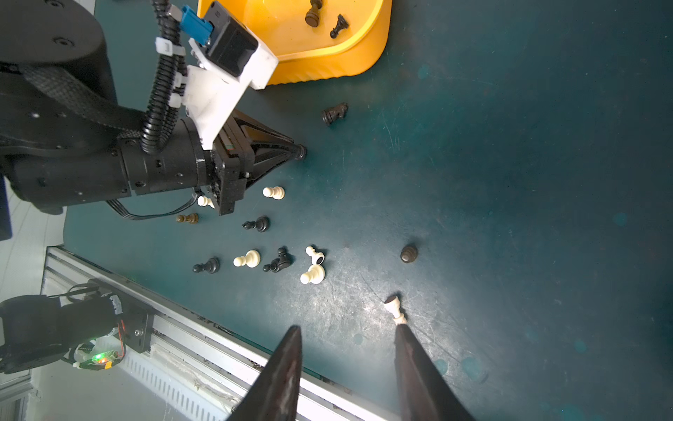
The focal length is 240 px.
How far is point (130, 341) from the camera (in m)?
0.402
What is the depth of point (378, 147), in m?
0.274
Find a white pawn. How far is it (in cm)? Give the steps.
Pixel: (251, 259)
Edge pixels: (237, 266), (259, 255)
Size in the image = sqrt((259 - 237)**2 + (266 - 255)**2) = 25 px
Real size ~ 3.1 cm
Distance from the camera = focal length * real size / size in the image = 240 * 3.1 / 25 = 29.8 cm
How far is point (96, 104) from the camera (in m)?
0.132
